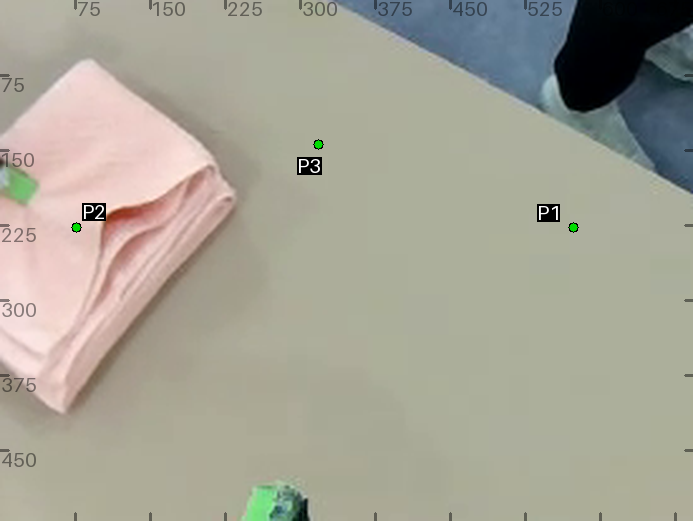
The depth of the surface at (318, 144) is 0.814 meters.
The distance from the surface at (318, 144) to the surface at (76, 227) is 0.226 meters.
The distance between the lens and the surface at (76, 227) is 0.742 meters.
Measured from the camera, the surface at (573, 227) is 0.756 meters away.
